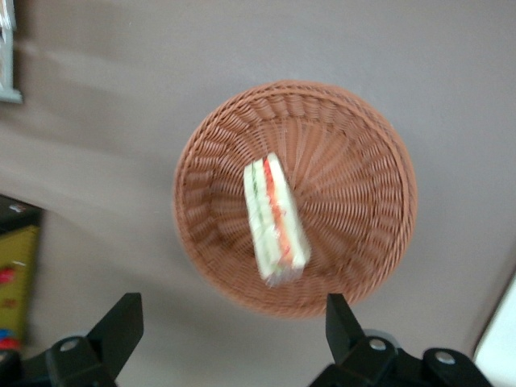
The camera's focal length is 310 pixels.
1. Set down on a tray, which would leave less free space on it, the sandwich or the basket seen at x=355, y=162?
the basket
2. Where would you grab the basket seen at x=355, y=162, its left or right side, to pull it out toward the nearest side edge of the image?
right
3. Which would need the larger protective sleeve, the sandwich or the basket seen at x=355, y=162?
the basket
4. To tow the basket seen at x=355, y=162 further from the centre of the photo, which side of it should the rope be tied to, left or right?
right
